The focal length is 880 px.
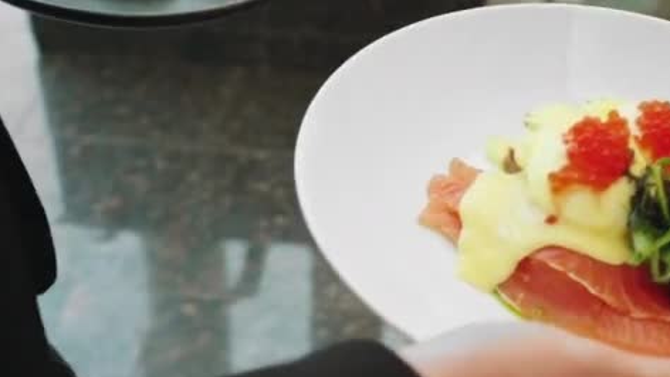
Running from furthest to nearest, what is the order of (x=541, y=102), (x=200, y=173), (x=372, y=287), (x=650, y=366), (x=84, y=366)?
(x=200, y=173)
(x=84, y=366)
(x=541, y=102)
(x=372, y=287)
(x=650, y=366)

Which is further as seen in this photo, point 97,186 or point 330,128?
point 97,186

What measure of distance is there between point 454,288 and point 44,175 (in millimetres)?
738

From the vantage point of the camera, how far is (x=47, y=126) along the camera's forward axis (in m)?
1.22

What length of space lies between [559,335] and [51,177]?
0.95 meters

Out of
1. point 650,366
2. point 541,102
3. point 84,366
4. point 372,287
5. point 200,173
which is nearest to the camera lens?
point 650,366

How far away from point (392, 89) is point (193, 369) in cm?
46

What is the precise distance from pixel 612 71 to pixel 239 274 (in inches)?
20.8

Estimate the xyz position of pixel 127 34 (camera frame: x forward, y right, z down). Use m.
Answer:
(1.31, -0.31, -0.23)

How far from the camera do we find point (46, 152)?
1188 mm

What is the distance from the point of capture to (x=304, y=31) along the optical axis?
127 cm

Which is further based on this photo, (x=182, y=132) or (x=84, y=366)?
(x=182, y=132)

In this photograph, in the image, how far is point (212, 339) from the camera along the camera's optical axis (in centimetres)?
100

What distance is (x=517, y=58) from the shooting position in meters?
0.70

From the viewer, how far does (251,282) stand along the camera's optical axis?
1.05 meters

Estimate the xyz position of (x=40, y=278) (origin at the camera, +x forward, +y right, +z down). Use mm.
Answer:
(680, -226, 69)

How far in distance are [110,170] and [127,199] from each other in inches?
2.2

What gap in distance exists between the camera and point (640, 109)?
62 cm

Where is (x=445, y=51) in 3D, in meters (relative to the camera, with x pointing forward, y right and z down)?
(0.69, 0.09, -0.11)

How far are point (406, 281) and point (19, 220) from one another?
282 mm

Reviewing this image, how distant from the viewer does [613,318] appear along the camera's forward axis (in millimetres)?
584

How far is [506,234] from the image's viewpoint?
2.03 feet

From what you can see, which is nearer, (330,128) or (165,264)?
(330,128)
